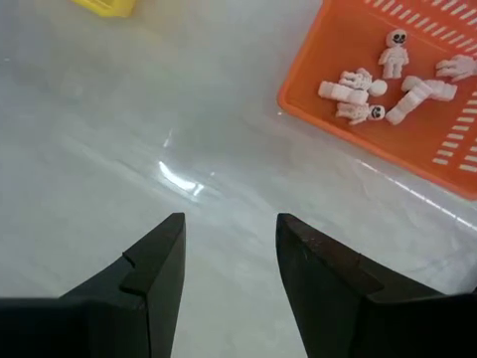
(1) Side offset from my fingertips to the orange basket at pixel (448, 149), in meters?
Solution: 0.173 m to the right
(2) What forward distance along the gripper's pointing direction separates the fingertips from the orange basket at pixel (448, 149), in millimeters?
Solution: 142 mm
